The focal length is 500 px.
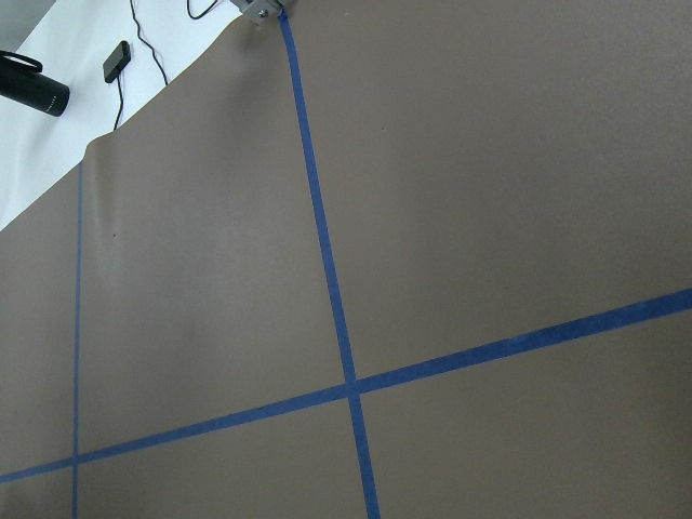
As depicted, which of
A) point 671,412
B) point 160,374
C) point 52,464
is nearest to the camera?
point 671,412

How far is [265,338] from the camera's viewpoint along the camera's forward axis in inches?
16.61

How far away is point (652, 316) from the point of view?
25.8cm

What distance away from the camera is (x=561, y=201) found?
0.30m

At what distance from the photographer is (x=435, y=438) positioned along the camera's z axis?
1.035ft

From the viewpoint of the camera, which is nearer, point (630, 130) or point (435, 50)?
point (630, 130)

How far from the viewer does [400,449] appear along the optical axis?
328 mm

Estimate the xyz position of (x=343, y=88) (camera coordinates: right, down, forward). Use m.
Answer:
(-0.003, -0.144, 0.422)

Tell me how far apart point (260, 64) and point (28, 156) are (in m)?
0.90

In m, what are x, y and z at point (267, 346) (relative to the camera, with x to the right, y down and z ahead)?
(-0.066, 0.074, 0.418)

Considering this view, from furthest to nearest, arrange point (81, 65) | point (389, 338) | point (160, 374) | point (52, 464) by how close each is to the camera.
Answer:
1. point (81, 65)
2. point (52, 464)
3. point (160, 374)
4. point (389, 338)

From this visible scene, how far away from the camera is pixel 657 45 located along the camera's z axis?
0.920ft

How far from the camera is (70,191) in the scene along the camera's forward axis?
27.73 inches

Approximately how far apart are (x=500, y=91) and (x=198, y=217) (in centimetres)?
31.8

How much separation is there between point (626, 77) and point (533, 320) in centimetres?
15.1

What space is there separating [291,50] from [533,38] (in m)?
0.23

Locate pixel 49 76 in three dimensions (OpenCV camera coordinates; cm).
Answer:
(-68.6, -42.0, 114.8)

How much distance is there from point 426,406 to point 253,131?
0.30 m

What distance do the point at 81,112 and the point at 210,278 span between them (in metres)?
0.72

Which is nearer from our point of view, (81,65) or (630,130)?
(630,130)

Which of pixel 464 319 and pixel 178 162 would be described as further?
pixel 178 162

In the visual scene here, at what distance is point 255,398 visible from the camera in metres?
0.42

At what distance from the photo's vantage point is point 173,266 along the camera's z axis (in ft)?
1.71
